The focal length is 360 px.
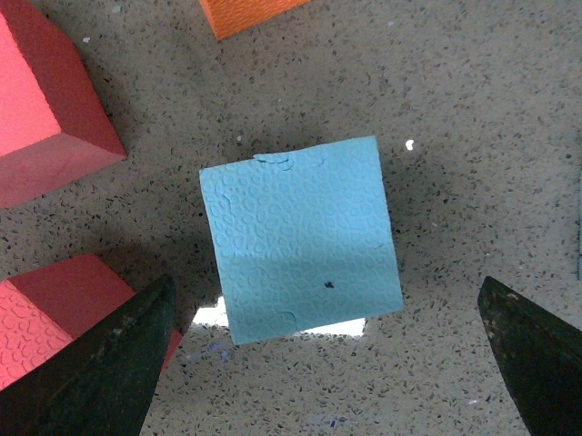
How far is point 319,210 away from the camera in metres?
0.116

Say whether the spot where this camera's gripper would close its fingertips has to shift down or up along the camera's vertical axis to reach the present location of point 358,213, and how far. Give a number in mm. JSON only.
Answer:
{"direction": "up", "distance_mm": 22}

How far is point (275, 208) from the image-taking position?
115mm

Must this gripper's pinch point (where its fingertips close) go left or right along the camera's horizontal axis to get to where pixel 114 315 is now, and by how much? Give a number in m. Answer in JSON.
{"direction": "left", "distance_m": 0.049}

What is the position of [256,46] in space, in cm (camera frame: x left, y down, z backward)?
(1.6, -8.5, -17.4)

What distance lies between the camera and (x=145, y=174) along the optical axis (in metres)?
0.170

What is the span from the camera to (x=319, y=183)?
0.116 m

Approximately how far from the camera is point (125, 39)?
6.59 inches

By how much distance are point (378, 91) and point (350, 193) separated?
8.8cm

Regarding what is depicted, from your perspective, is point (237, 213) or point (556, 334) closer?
point (556, 334)

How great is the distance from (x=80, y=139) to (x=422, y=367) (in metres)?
0.184

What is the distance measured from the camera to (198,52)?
0.171 meters

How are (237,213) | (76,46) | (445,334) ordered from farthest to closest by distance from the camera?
(445,334) → (76,46) → (237,213)

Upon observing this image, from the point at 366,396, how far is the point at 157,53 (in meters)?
0.196

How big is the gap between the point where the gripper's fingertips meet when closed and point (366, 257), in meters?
0.023

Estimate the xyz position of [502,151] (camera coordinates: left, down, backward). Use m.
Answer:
(-0.111, -0.038, -0.188)

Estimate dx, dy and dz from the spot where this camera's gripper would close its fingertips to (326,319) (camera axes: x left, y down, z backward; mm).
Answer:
(-1, 12, -15)

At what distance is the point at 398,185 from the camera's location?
0.183m

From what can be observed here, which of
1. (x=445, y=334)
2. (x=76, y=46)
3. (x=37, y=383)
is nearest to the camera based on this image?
(x=37, y=383)

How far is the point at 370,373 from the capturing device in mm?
183

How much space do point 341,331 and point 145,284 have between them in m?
0.098

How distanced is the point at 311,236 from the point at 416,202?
90 millimetres

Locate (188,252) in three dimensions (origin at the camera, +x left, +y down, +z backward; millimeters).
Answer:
(48, 14, -172)

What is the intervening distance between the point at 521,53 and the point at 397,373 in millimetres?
178

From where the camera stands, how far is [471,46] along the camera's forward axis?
0.185m

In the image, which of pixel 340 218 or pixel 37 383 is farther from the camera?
pixel 340 218
